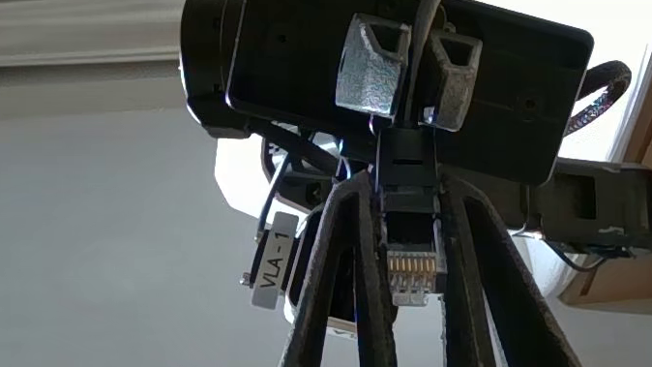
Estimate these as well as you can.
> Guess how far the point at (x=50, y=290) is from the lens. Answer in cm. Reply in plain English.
Looks like 234 centimeters.
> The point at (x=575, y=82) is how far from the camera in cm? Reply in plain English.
Close to 19 centimeters.
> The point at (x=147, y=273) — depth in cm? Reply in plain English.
It's about 238 centimeters away.
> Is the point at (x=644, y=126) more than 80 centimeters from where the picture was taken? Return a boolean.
True
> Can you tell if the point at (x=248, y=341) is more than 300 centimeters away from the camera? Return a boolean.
False
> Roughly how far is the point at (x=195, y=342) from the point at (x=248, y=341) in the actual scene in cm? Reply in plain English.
That's roughly 18 centimeters.
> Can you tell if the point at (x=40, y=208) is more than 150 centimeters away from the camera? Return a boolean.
True
